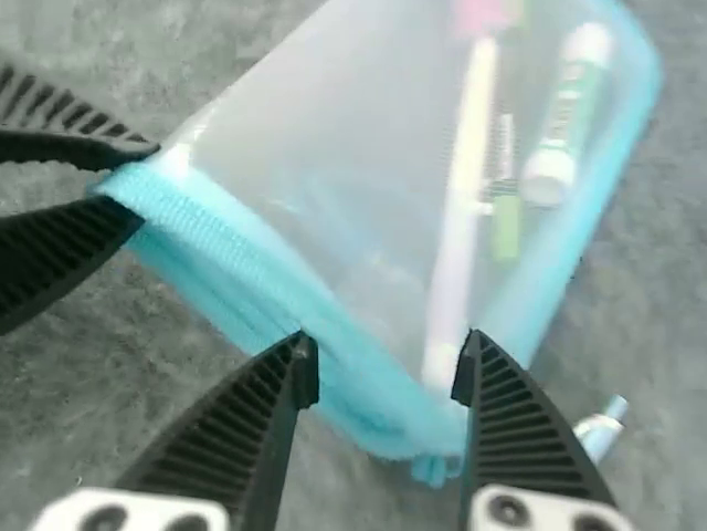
Q1. does the surface at (x=612, y=262) exceed 40 cm in distance from the camera
A1. No

Q2. Estimate the distance from the camera to the loose pen at (x=602, y=425). In centimeters, please.
A2. Approximately 20.4 cm

Q3. So how far away from us is the surface at (x=315, y=382) in this picture (centimeters)?
A3. Approximately 12.8 cm

Q4. Is the surface at (x=561, y=97) at a shallower depth than the surface at (x=77, y=53)?
A4. No

Q5. What is the distance between the surface at (x=77, y=53) and the loose pen at (x=602, y=425), measured point to point (centimeters)?
A5. Approximately 24.9 cm

Q6. How far does the camera sit from the surface at (x=584, y=368) (centimeters)?
A6. Approximately 20.7 cm

Q7. Give an estimate of the distance between the surface at (x=561, y=97) and the surface at (x=612, y=262). In centimeters, please.
A7. Approximately 8.0 cm

Q8. what is distance of the surface at (x=228, y=341) to the camera
In centimeters, please.
A8. Approximately 17.9 cm

